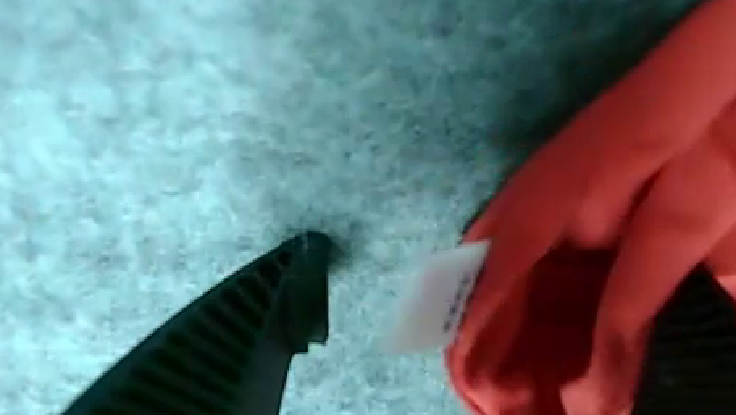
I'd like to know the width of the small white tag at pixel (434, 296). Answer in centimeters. 1.1 cm.
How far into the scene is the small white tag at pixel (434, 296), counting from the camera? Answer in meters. 0.138 m.
